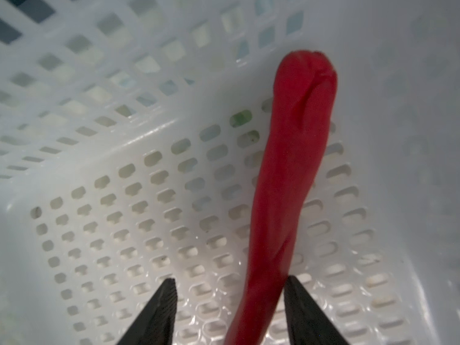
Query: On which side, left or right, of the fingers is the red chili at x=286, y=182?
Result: right
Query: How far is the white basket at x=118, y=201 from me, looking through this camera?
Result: 4.5 inches
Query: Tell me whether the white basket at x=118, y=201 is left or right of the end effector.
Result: left
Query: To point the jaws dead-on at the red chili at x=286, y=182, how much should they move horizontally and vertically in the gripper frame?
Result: right 1.0 inches; up 1.9 inches
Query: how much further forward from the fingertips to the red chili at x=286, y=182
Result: 0.3 inches
